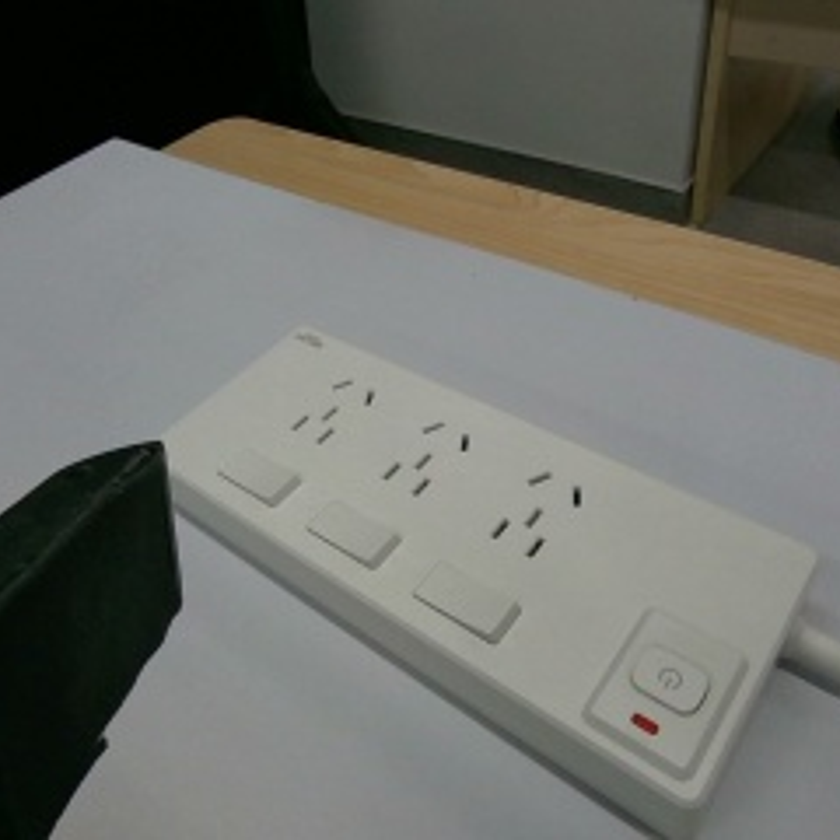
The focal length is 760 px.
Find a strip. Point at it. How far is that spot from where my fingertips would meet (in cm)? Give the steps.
Where the fingertips would meet: at (513, 463), depth: about 11.2 cm
Strip: at (484, 561), depth: about 22.6 cm
Forward = object depth - fingertip depth = 22.6 - 11.2 = 11.4 cm
Right of the fingertips: about 0.0 cm
Down from the fingertips: about 3.6 cm
Total distance = sqrt(forward^2 + right^2 + down^2) = sqrt(11.4^2 + 0.0^2 + 3.6^2) = 12.0 cm
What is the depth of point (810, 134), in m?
1.703
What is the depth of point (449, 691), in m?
0.224
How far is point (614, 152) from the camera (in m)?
1.457
